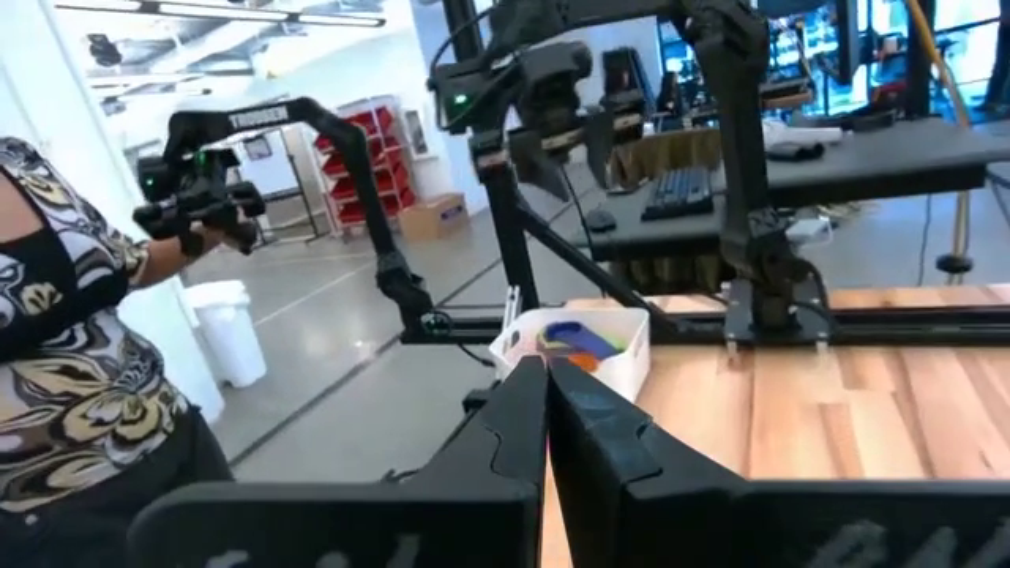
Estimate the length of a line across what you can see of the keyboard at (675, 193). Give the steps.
Physical span ≈ 13.2 cm
Edge pixels: (651, 197), (708, 189)
Span in pixels = √((708 - 651)² + (197 - 189)²) = 58 px
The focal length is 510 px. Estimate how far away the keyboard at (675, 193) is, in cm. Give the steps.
Depth = focal length × physical span / span in pixels = 510 × 13.2 / 58 = 116.1 cm
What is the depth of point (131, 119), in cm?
474.9
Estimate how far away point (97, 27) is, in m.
4.149
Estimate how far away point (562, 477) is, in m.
0.089
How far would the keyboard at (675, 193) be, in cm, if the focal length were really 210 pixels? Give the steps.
Depth = focal length × physical span / span in pixels = 210 × 13.2 / 58 = 47.8 cm
